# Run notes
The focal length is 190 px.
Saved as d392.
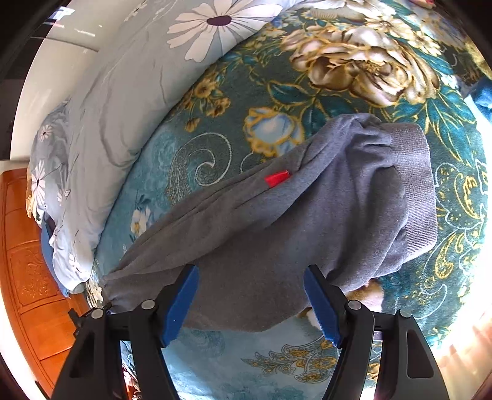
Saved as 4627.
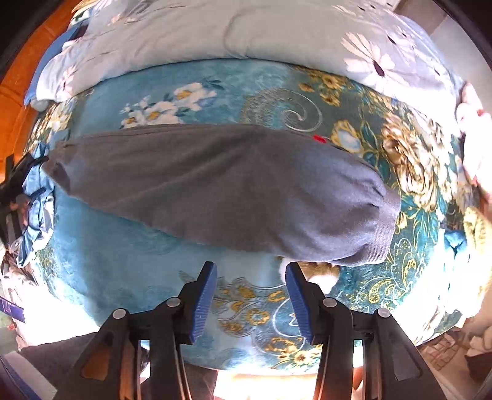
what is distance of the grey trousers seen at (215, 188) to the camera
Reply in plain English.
Close to 0.276 m.
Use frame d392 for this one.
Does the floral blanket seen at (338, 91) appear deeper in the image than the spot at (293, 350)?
no
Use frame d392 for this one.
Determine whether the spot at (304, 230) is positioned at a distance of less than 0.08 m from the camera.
no
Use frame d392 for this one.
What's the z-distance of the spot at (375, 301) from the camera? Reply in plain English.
0.178 m, roughly.
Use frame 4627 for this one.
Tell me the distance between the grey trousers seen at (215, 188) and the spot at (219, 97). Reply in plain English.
Roughly 0.199 m in a straight line.
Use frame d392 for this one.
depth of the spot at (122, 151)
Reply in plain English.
About 0.314 m.
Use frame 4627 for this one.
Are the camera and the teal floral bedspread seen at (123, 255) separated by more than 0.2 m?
yes
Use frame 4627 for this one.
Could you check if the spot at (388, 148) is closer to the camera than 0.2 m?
no
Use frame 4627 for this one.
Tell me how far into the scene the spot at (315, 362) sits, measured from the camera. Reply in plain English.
It's roughly 0.265 m from the lens.
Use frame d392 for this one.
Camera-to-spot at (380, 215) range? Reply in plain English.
That's 0.147 m.
